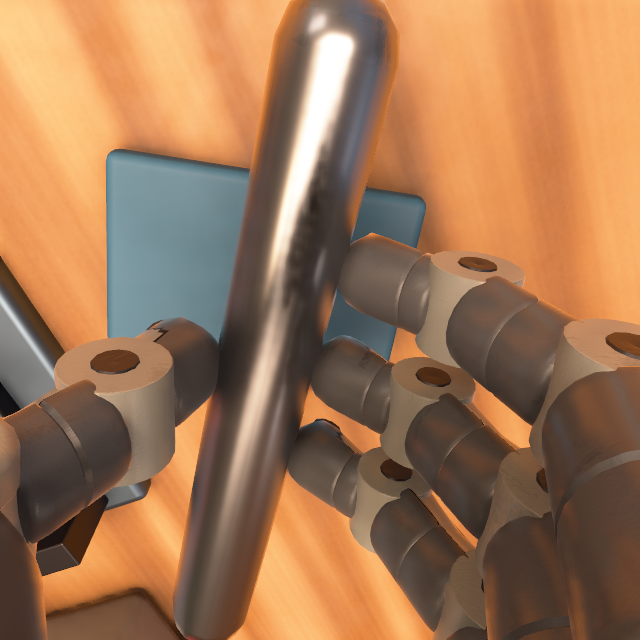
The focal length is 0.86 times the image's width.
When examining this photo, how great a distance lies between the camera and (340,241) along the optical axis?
131 mm

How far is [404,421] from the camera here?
13.4 cm

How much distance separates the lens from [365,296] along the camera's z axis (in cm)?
13.5

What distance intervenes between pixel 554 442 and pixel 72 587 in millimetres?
316

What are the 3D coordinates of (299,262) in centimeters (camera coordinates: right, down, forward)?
(-0.5, -1.3, 12.8)

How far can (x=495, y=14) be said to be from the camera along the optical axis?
19.0cm

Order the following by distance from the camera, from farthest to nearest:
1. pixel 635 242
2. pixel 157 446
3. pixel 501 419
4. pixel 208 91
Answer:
pixel 501 419, pixel 635 242, pixel 208 91, pixel 157 446

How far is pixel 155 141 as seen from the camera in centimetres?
20.7

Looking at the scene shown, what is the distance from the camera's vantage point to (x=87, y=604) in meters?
0.32

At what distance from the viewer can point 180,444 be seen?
0.27 metres

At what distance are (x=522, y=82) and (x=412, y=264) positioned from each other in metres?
0.11

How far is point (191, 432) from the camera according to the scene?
10.43 inches

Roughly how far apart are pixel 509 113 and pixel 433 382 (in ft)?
0.40

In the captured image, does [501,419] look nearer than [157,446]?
No

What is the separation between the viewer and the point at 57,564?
232 millimetres

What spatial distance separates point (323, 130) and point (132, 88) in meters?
0.12

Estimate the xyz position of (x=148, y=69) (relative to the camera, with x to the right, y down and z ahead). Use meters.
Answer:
(-0.061, -0.089, 0.196)

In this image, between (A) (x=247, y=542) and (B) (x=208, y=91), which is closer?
(A) (x=247, y=542)

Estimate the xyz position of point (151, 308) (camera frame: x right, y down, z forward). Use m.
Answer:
(-0.068, -0.005, 0.223)

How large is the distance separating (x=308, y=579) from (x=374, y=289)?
23.5cm

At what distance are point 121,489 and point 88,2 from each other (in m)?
0.20

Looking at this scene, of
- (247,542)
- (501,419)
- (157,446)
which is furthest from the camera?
(501,419)

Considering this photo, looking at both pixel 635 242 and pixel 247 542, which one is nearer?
pixel 247 542
